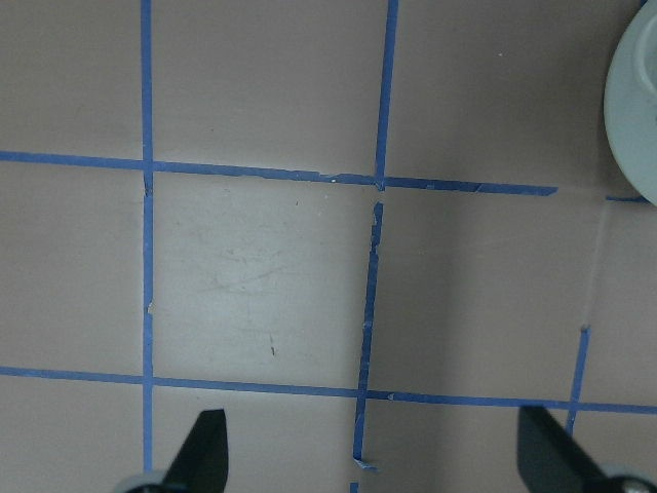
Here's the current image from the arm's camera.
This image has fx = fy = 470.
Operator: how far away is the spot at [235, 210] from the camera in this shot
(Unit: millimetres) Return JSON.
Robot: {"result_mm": 498}
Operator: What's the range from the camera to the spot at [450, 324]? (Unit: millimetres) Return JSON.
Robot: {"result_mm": 522}
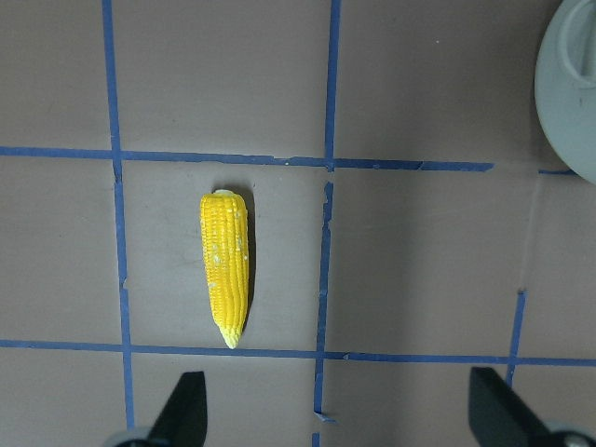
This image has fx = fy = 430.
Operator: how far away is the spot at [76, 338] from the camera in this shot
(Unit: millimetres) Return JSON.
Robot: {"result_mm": 539}
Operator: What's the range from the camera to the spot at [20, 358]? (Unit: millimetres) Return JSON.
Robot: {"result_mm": 545}
